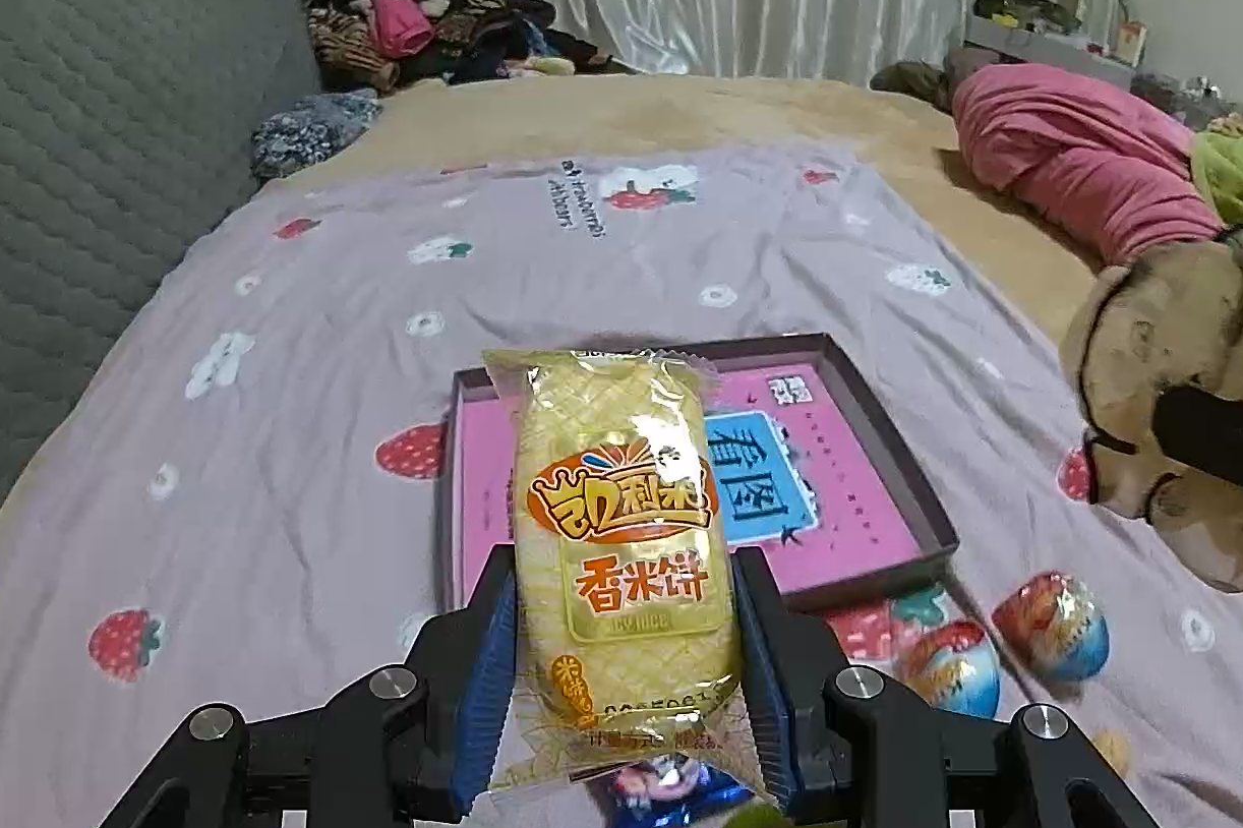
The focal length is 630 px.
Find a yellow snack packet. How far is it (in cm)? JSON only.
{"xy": [617, 547], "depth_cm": 10.9}
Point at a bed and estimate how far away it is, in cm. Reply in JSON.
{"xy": [235, 517], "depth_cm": 37.6}
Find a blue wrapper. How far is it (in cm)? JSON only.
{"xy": [664, 797], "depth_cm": 24.2}
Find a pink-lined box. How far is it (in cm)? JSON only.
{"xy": [846, 475], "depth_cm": 42.3}
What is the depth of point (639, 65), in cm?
216.9
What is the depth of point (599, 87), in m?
1.352
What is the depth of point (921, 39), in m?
2.481
